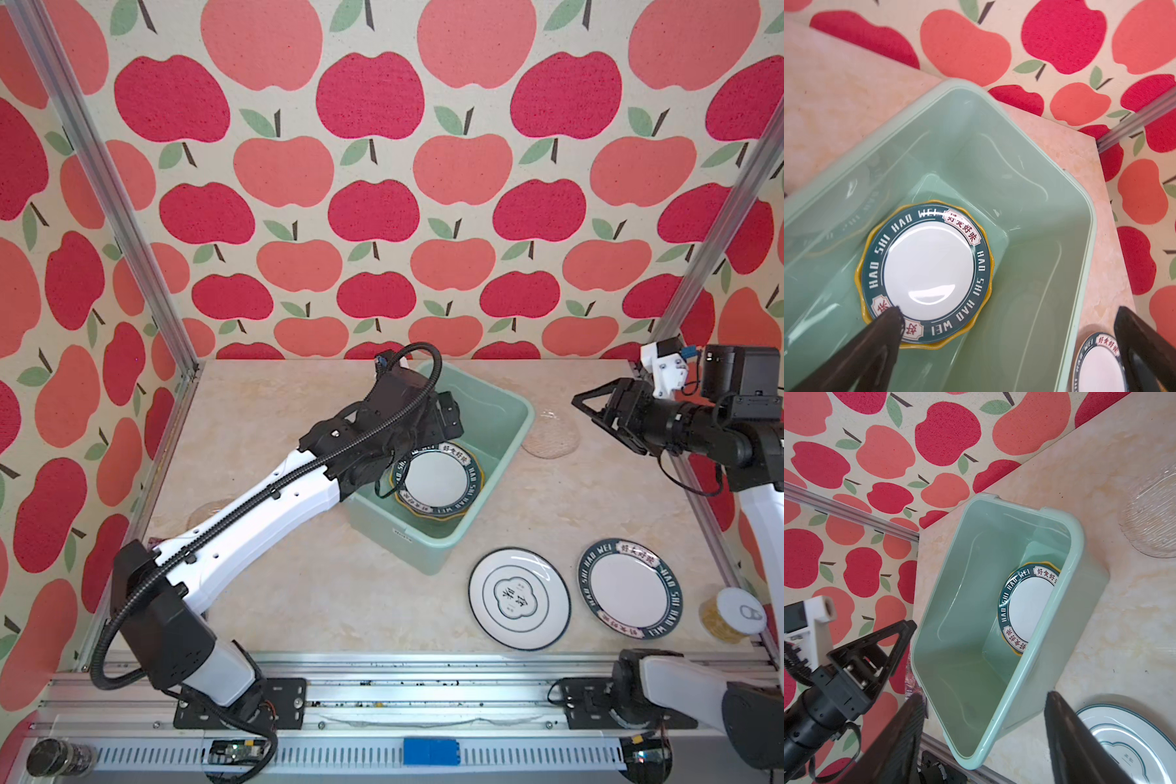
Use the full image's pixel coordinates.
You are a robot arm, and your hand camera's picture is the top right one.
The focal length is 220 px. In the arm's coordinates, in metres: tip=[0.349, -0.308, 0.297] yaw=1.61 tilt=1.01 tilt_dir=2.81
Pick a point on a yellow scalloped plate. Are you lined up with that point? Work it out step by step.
Yellow scalloped plate: pixel (858, 273)
Where the gripper would land if lowered vertically: (906, 310)
Offset right in the image: about -0.067 m
Offset up in the image: about 0.041 m
Image right, in the arm's axes = (cos(yaw), sin(yaw)) = (cos(1.61), sin(1.61)) = (-0.039, 0.999)
Image up, in the arm's axes = (-sin(yaw), cos(yaw)) = (-0.999, -0.039)
Move = offset right * image right + offset up * image up = -0.067 * (-0.039, 0.999) + 0.041 * (-0.999, -0.039) = (-0.038, -0.069) m
New position = tip + move = (0.349, -0.308) + (-0.038, -0.069) = (0.311, -0.377) m
Distance to move = sqrt((-0.038)^2 + (-0.069)^2) = 0.079 m
Lined up (within 0.02 m)? 0.079 >= 0.02, so no
